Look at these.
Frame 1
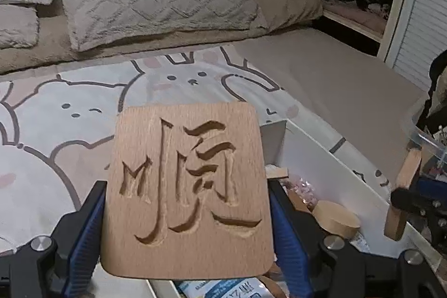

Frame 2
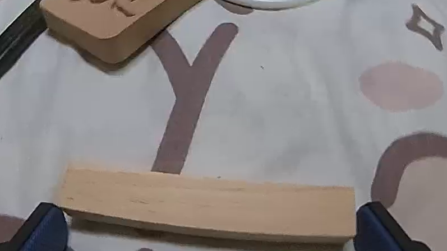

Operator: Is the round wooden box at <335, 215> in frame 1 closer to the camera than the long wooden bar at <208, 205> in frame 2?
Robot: no
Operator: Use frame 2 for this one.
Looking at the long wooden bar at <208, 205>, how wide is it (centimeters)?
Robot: 1.9 centimetres
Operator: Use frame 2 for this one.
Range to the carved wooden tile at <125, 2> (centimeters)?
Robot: 15.5 centimetres
